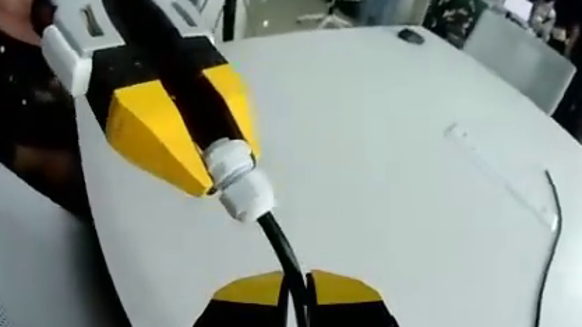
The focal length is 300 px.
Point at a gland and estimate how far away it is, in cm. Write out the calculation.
Pixel: (240, 182)
Opposite edges: (216, 141), (259, 216)
Size in pixels = √((259 - 216)² + (216 - 141)²) = 86 px
Real size ≈ 3.2 cm
Depth = focal length · real size / size in pixels = 300 · 3.2 / 86 = 11.2 cm
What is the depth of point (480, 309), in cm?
24.6
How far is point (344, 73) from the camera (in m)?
0.61
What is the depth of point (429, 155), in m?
0.45
